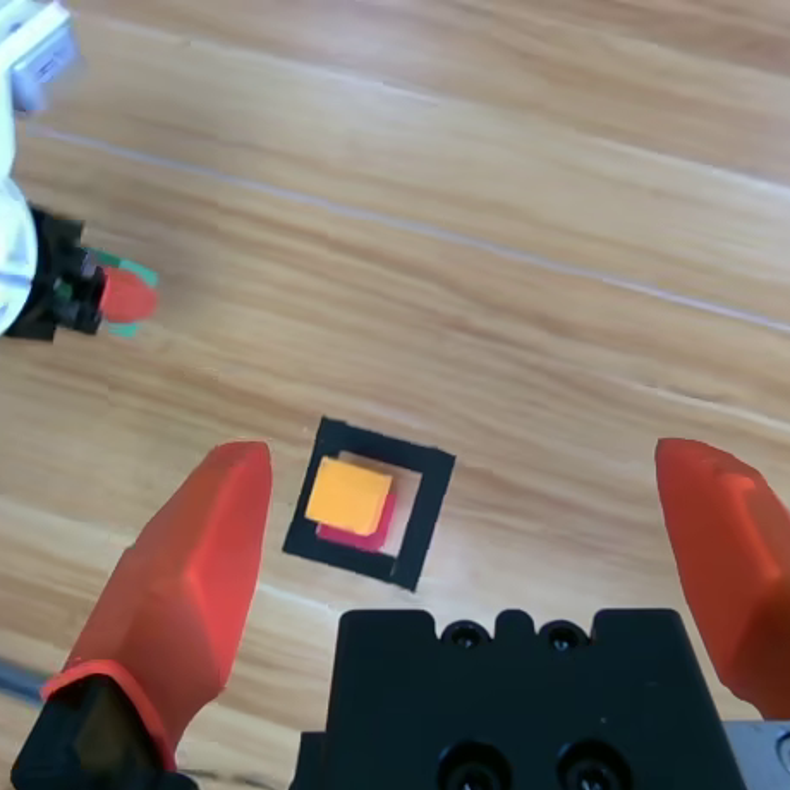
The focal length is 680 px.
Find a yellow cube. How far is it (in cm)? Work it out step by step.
Pixel: (347, 497)
Opposite edges: (312, 486), (381, 508)
Size in the image = sqrt((381 - 312)^2 + (508 - 486)^2) = 72 px
Physical size ≈ 4.4 cm
Depth = focal length * physical size / size in the image = 680 * 4.4 / 72 = 41.6 cm
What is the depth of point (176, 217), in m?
0.515
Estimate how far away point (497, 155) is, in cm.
50.1
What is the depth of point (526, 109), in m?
0.502
